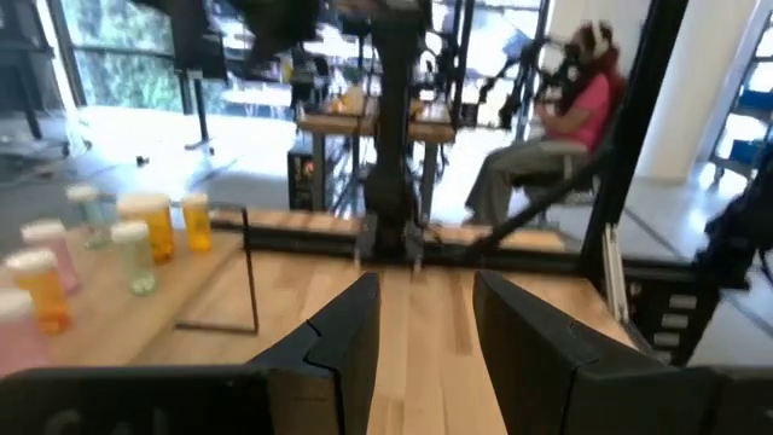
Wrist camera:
Q1. Tell me which way, left or right, the TCP should go for the small bottle located at (129, 231).
A1. Left, I think.

Q2. How far does the TCP still need to travel forward to reach the level of the pink bottle located at (44, 233)?
A2. It's 192 mm.

Q3. For this image, determine the depth of the small bottle located at (129, 231).
A3. About 321 mm from the camera.

Q4. Which side of the fingers is the pink bottle located at (44, 233) on, and how far over?
A4. Estimate: 290 mm to the left.

